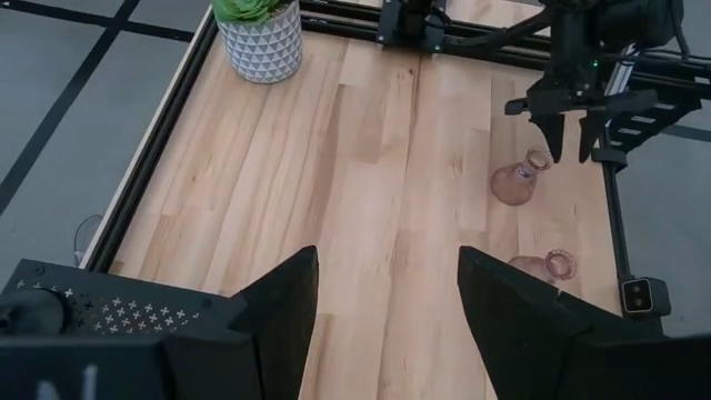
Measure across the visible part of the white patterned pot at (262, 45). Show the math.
Actual span ≈ 11.9 cm
Edge pixels: (230, 57), (300, 36)
Span in the image = √((300 - 230)² + (57 - 36)²) = 73 px
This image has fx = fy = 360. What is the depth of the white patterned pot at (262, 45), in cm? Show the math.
Distance = focal length · actual span / span in the image = 360 · 11.9 / 73 = 58.7 cm
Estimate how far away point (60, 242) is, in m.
1.334
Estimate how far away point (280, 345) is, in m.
0.070
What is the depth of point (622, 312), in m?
0.508
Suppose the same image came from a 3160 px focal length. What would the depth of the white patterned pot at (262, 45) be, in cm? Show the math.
Distance = focal length · actual span / span in the image = 3160 · 11.9 / 73 = 515.1 cm
